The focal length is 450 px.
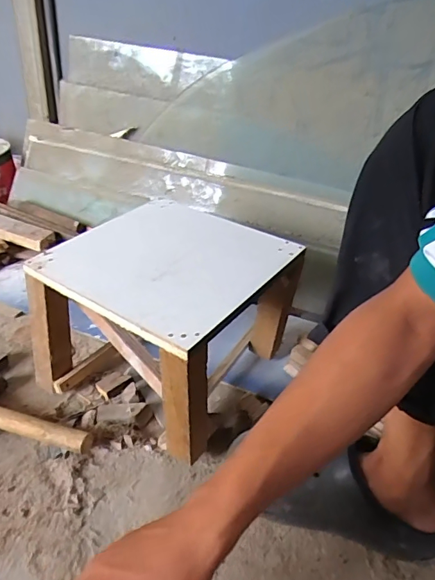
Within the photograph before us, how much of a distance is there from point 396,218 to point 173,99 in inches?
27.21

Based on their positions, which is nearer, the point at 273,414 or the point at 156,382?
the point at 273,414

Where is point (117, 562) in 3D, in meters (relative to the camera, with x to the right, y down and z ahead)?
(-0.066, 0.180, 0.295)

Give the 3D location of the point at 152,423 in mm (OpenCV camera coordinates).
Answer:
(-97, 200, 668)

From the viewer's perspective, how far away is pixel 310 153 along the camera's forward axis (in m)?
0.886

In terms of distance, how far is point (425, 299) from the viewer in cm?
35.6

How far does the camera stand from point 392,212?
42.8cm

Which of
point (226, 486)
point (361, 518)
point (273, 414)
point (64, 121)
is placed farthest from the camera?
point (64, 121)

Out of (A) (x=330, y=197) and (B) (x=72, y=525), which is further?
(A) (x=330, y=197)

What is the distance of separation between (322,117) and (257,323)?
44.2cm

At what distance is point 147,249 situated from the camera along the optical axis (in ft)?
2.021

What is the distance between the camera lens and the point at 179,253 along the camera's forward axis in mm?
625

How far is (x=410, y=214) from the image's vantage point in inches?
16.19

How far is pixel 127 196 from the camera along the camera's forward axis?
101.5 cm

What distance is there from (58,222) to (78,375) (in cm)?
42.0

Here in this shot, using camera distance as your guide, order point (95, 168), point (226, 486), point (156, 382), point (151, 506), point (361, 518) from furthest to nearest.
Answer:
point (95, 168) > point (156, 382) > point (151, 506) > point (361, 518) > point (226, 486)

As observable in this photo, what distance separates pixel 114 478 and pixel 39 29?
0.816 m

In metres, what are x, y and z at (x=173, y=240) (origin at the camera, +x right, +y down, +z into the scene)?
(-0.063, -0.070, 0.643)

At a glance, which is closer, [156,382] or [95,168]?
[156,382]

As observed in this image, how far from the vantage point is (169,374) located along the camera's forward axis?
0.513m

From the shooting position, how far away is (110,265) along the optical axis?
58.9 centimetres

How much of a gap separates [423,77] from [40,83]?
790 millimetres

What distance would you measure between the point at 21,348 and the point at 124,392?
217 millimetres
